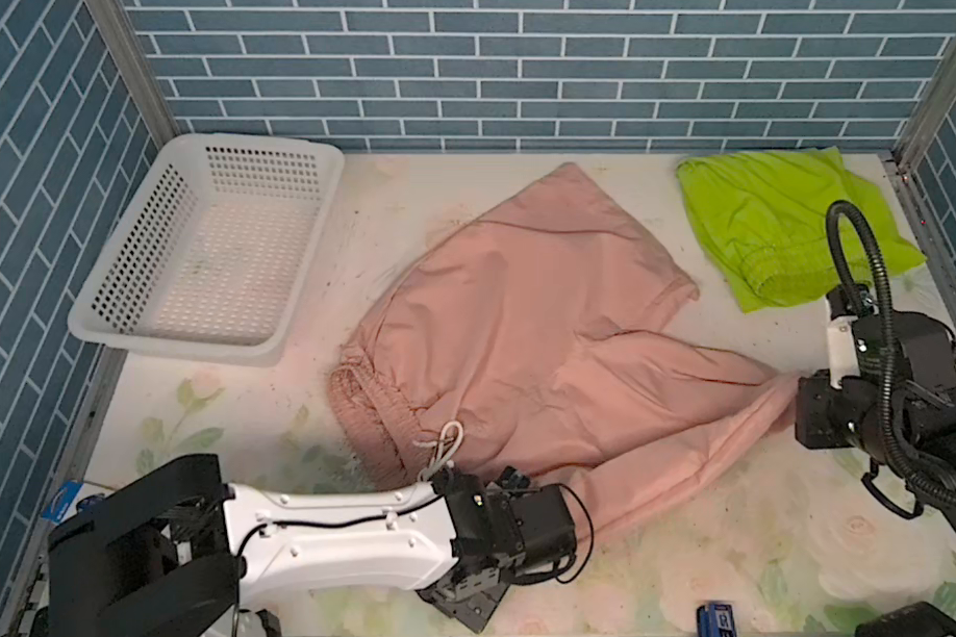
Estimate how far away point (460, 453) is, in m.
0.888
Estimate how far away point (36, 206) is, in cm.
91.6
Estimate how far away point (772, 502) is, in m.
0.886
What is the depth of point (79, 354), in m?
1.012
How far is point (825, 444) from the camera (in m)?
0.695
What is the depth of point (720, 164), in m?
1.167
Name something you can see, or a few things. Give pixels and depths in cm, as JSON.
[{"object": "blue handheld tool", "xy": [718, 627], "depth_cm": 76.6}]
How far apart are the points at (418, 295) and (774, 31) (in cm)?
63.7
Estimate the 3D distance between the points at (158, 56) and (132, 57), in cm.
3.8
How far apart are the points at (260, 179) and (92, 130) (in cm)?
23.1
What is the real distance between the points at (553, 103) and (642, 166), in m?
0.179
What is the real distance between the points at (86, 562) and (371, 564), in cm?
17.4
